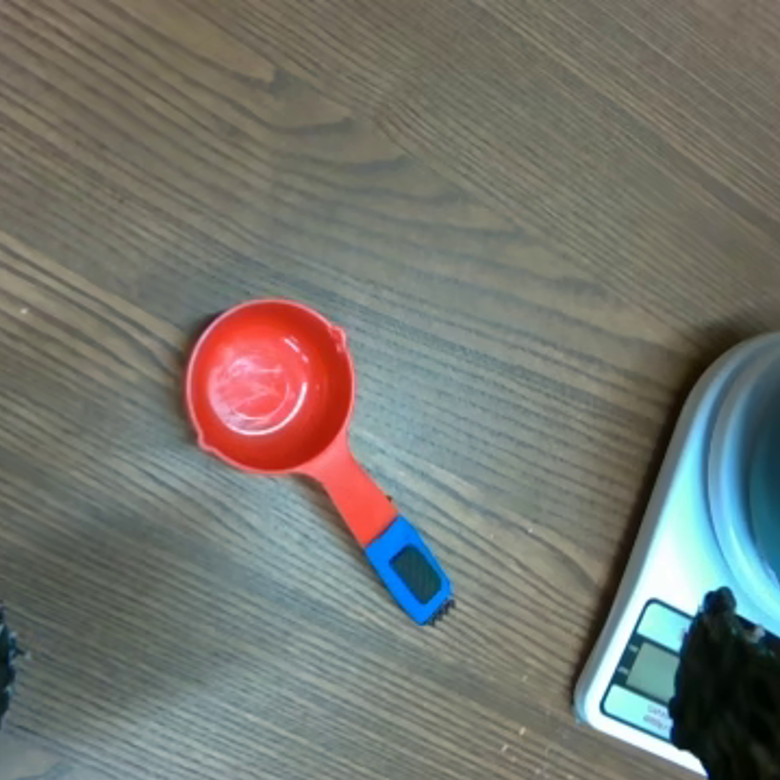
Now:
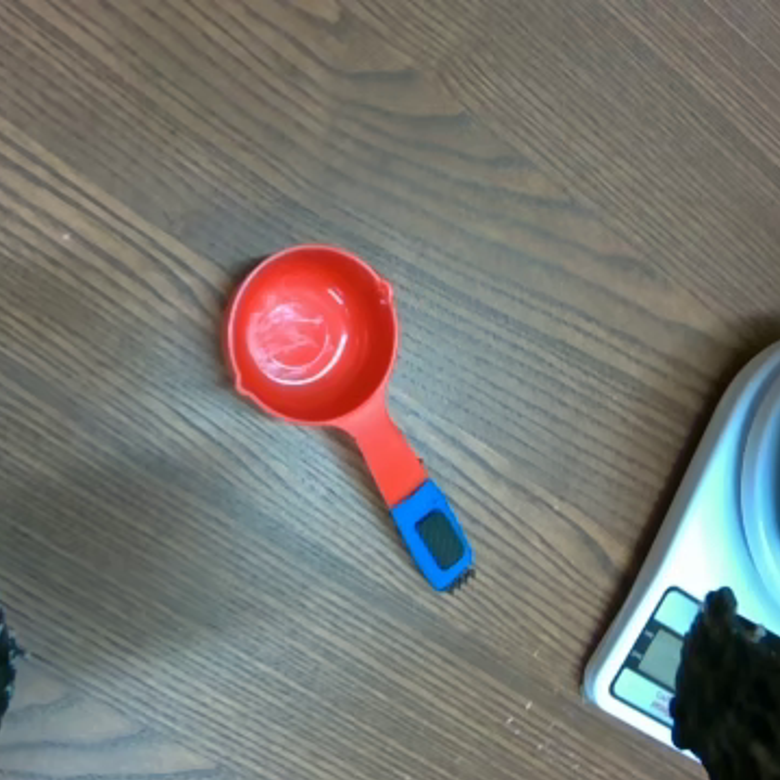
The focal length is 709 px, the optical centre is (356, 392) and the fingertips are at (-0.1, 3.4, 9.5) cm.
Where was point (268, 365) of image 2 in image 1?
[231, 418]
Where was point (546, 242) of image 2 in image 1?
[496, 272]
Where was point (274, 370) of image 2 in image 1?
[238, 422]
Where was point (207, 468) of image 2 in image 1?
[180, 524]
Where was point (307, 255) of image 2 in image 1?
[259, 309]
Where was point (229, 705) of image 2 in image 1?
[220, 759]
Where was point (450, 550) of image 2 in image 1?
[428, 584]
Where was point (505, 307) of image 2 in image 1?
[461, 339]
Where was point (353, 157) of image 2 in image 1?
[299, 208]
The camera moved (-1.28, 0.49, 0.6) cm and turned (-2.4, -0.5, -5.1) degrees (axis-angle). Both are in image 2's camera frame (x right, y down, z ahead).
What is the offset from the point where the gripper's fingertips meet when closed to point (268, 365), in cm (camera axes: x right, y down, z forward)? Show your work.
In image 1: (231, 418)
Lens distortion: small
Corrected for the turn = (231, 418) rotated by (2.4, 0.5, 5.1) degrees = (237, 377)
Shift in x = 237 − 268 = -31 px
Pixels from centre = 237 − 356 = -119 px
Depth = (focal length × move right − pixels from centre × move ahead) / shift = (709 × (-1.28) − (-119) × 0.6) / (-31) = (-907.52 − (-71.4)) / (-31) = -836.12 / (-31) = 27.0 cm
Right of the camera = (x − centre x) × depth / focal length = (268 − 356) × 27.0 / 709 = -3.4 cm
Down from the camera = (y − centre y) × depth / focal length = (365 − 392) × 27.0 / 709 = -1.0 cm
From the fingertips = (right, down, depth) − fingertips = (-3.4, -1.0, 27.0) − (-0.1, 3.4, 9.5) = (-3.3, -4.4, 17.5) cm
Between the fingers? no
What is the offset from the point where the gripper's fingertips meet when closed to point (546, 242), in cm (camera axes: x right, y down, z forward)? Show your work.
In image 1: (496, 272)
Lens distortion: small
Corrected for the turn = (496, 272) rotated by (2.4, 0.5, 5.1) degrees = (515, 254)
Shift in x = 515 − 546 = -31 px
Pixels from centre = 515 − 356 = 159 px
Depth = (focal length × move right − pixels from centre × move ahead) / shift = (709 × (-1.28) − 159 × 0.6) / (-31) = (-907.52 − 95.4) / (-31) = -1002.92 / (-31) = 32.4 cm
Right of the camera = (x − centre x) × depth / focal length = (546 − 356) × 32.4 / 709 = 8.7 cm
Down from the camera = (y − centre y) × depth / focal length = (242 − 392) × 32.4 / 709 = -6.9 cm
From the fingertips = (right, down, depth) − fingertips = (8.7, -6.9, 32.4) − (-0.1, 3.4, 9.5) = (8.8, -10.3, 22.9) cm
Between the fingers? no
